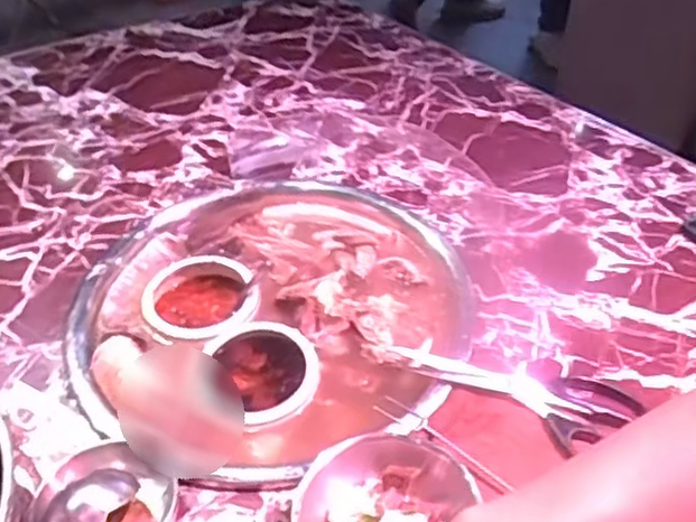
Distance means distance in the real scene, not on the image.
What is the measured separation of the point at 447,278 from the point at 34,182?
57.8 centimetres

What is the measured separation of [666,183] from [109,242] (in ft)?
2.450

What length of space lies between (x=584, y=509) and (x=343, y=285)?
1.762ft

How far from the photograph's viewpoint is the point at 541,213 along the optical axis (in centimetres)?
95.5

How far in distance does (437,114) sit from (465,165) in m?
0.174

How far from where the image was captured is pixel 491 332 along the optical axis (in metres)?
0.794

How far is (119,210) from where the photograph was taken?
967mm

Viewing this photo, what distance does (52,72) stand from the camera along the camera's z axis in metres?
1.225

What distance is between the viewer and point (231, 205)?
3.110ft

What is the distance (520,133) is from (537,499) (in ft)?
2.704

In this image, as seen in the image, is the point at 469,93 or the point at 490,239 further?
the point at 469,93

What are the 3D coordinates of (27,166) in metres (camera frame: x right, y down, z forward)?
(-0.446, -0.132, 1.043)

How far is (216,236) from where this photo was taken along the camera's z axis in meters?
0.903

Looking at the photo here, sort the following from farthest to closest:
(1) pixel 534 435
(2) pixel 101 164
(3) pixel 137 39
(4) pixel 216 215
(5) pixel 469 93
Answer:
(3) pixel 137 39, (5) pixel 469 93, (2) pixel 101 164, (4) pixel 216 215, (1) pixel 534 435

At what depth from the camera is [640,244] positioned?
915mm

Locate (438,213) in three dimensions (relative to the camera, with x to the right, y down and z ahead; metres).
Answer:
(0.118, -0.062, 0.957)

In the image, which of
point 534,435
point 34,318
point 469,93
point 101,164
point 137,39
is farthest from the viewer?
point 137,39

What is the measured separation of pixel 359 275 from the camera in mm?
881

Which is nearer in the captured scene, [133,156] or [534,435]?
[534,435]

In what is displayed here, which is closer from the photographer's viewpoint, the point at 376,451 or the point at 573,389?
the point at 376,451

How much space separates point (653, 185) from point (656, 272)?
7.49 inches

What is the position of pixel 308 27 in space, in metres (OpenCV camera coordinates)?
(-0.070, -0.417, 1.320)

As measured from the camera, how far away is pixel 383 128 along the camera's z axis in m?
1.090
